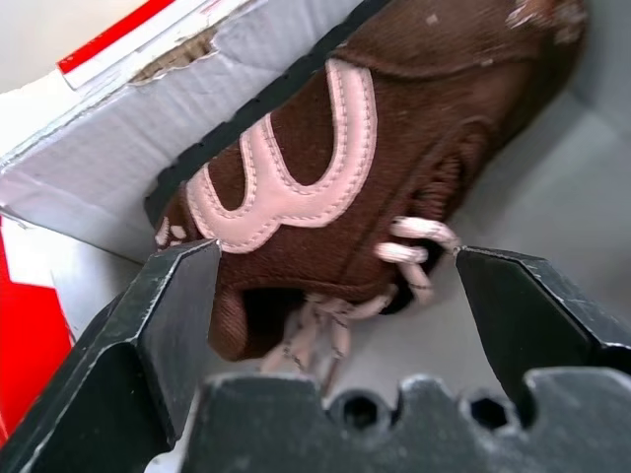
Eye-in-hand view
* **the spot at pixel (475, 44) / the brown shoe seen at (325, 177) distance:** 5.8 centimetres.
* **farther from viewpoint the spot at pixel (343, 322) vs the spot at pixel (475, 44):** The spot at pixel (343, 322).
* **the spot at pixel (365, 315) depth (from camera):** 12.6 centimetres.
